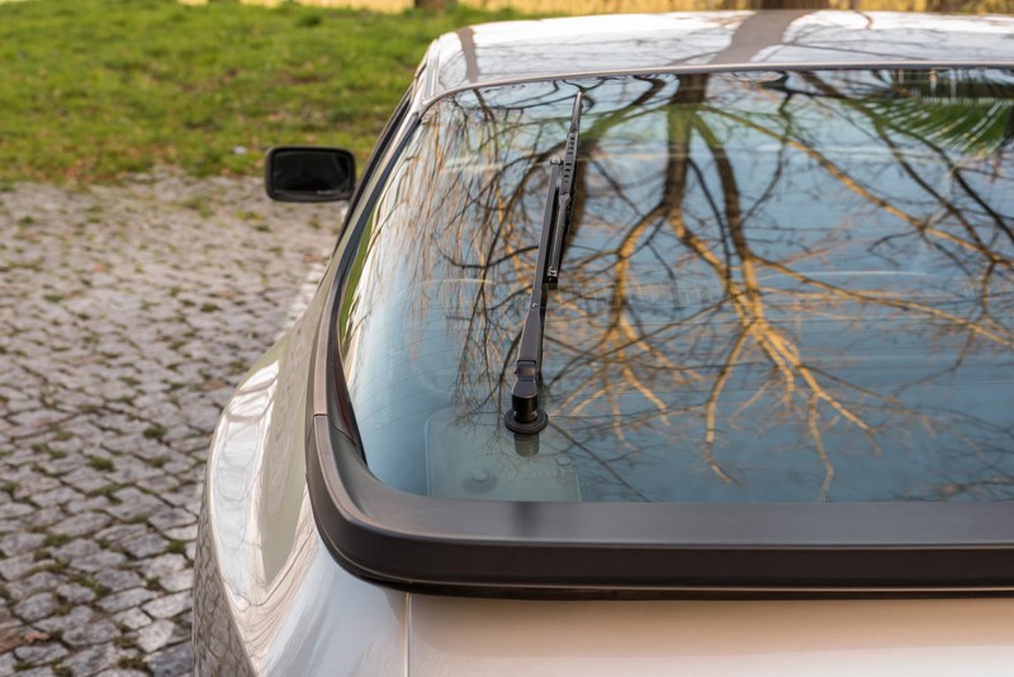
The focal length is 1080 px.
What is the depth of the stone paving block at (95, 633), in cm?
348.2
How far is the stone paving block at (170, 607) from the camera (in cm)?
362.7
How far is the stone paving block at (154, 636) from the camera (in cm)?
348.0
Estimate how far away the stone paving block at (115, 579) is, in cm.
377.9
